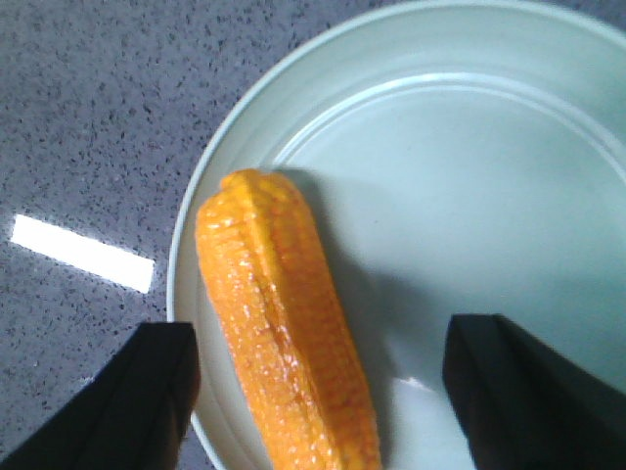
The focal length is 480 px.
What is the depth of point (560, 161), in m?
0.17
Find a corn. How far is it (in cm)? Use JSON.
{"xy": [268, 281], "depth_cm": 16.3}
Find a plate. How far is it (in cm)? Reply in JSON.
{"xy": [448, 134], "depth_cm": 18.3}
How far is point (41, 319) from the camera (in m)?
0.26
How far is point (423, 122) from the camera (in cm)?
18.7
